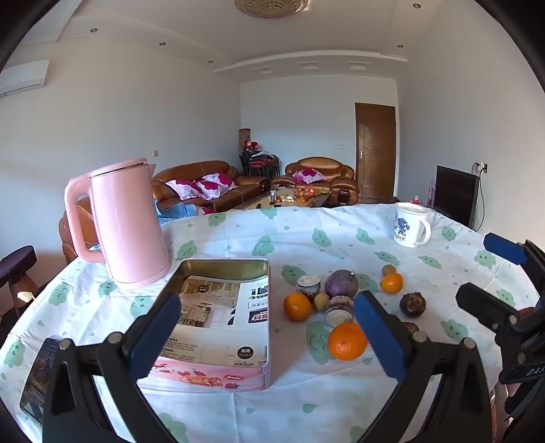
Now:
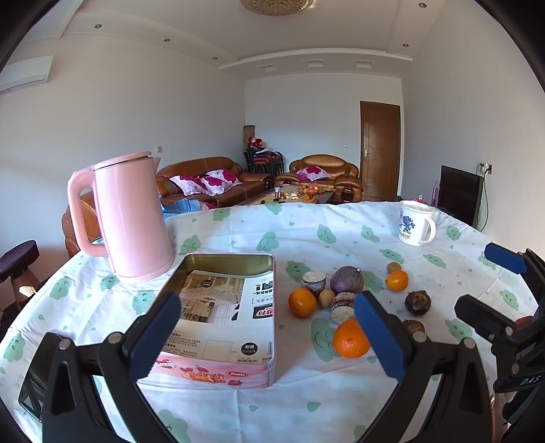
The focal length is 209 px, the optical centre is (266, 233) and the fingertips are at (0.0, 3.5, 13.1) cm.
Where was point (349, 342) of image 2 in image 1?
[343, 345]
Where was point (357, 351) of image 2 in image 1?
[352, 354]
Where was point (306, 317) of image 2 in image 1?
[301, 320]
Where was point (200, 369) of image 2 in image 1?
[197, 373]
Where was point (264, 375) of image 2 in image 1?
[260, 378]
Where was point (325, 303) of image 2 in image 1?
[319, 306]
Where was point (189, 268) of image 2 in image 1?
[185, 273]
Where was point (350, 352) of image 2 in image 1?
[345, 354]
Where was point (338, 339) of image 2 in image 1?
[332, 342]
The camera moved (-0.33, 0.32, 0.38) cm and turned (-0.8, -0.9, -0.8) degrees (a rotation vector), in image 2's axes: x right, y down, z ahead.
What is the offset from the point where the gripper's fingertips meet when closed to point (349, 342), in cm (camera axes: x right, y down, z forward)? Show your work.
Same point in image 1: (343, 345)
Lens distortion: too large to triangulate
Depth ~ 18.4 cm
Right of the camera ~ 8.6 cm
Down from the camera ~ 11.4 cm
Offset = (right, down, depth) - fingertips = (8.6, 11.4, 18.4) - (0.0, 3.5, 13.1) = (8.6, 7.9, 5.3) cm
If I closed now, would that point be between the fingertips? no
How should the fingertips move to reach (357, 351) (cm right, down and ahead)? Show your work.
Same point in image 1: (352, 354)
Lens distortion: too large to triangulate
Depth ~ 17.9 cm
Right of the camera ~ 9.6 cm
Down from the camera ~ 12.5 cm
Offset = (right, down, depth) - fingertips = (9.6, 12.5, 17.9) - (0.0, 3.5, 13.1) = (9.6, 9.0, 4.8) cm
If I closed now, would that point be between the fingertips? no
